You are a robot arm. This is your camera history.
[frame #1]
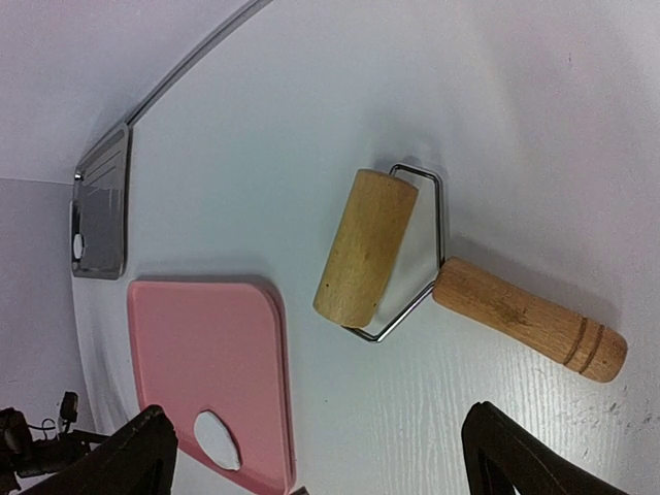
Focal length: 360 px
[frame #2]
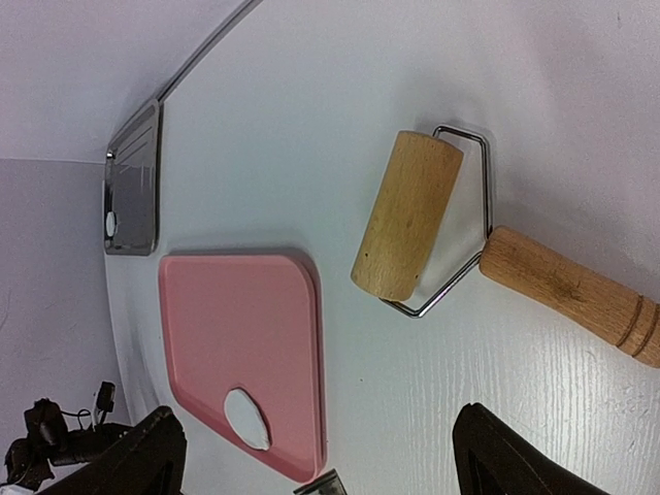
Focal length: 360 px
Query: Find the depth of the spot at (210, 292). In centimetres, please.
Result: The camera is 39.2 cm from the spot at (210, 292).
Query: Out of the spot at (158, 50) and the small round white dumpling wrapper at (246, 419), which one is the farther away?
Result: The spot at (158, 50), I'd say.
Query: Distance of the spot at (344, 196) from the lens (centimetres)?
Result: Its depth is about 26.1 cm.
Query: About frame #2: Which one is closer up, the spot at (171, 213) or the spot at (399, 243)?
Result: It's the spot at (399, 243).
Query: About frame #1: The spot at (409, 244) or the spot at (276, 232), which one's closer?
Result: The spot at (409, 244) is closest.
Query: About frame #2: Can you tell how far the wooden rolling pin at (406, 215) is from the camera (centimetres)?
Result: I'd say 18.6 cm.
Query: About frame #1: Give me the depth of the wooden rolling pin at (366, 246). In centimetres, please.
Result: Close to 20.4 cm.
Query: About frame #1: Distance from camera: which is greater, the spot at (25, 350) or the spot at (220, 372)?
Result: The spot at (25, 350) is more distant.
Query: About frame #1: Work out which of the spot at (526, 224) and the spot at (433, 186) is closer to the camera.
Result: The spot at (526, 224).
